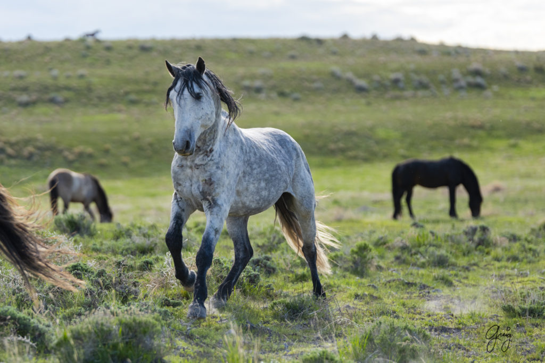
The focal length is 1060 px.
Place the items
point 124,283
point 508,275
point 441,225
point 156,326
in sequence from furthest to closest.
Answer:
point 441,225 → point 508,275 → point 124,283 → point 156,326

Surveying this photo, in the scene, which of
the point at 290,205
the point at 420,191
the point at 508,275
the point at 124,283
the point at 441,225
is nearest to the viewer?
the point at 124,283

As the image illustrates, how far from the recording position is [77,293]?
10016 millimetres

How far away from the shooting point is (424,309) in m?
13.3

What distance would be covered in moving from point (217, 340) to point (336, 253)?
845 cm

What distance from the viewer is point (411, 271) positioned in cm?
1727

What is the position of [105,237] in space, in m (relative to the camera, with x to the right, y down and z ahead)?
(-2.98, 1.00, 18.91)

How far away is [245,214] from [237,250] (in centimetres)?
72

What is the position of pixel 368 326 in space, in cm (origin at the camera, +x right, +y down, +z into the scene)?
(90, 136, 994)

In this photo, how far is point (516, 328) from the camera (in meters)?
11.7

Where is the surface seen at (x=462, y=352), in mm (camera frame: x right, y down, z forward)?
(1846, 1663, 10305)

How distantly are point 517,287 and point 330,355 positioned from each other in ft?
23.5

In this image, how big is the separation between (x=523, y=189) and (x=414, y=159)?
44.3 ft

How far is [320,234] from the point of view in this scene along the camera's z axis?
47.6ft

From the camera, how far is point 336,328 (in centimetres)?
1115

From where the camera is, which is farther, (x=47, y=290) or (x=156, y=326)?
(x=47, y=290)

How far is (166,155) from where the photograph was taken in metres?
79.7

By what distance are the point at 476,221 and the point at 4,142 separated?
1900 inches

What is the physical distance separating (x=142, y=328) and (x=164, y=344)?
0.51 meters

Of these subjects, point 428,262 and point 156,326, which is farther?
point 428,262

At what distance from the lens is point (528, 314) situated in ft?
40.3

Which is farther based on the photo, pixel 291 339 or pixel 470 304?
pixel 470 304

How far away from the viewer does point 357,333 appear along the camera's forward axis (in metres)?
9.62
